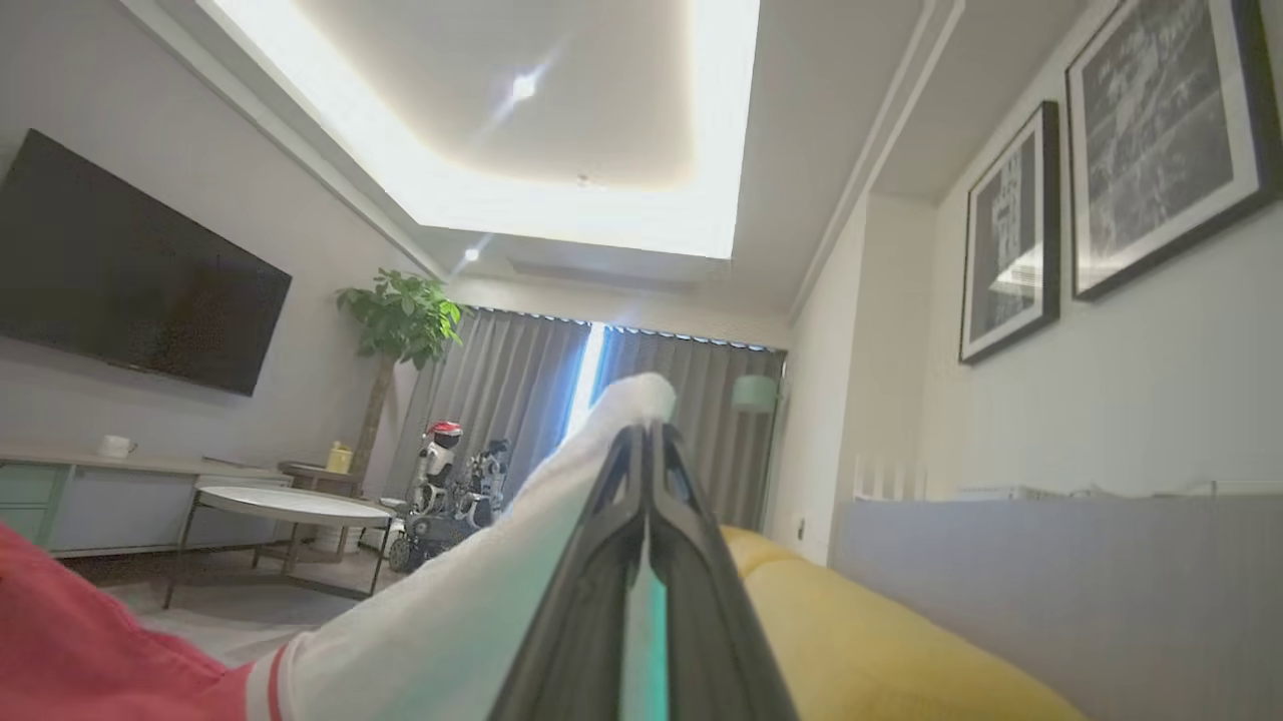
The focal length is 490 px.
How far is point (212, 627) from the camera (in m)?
1.745
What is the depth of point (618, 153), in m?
2.637
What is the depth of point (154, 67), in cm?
202.6
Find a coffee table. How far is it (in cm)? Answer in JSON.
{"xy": [292, 504], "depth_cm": 203.9}
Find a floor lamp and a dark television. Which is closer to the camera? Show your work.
Floor lamp: at (754, 392), depth: about 339.0 cm
Dark television: at (130, 271), depth: about 200.9 cm
Depths: 200.9 < 339.0
Closer to the camera: dark television
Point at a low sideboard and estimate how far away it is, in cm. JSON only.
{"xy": [100, 501], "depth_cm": 180.5}
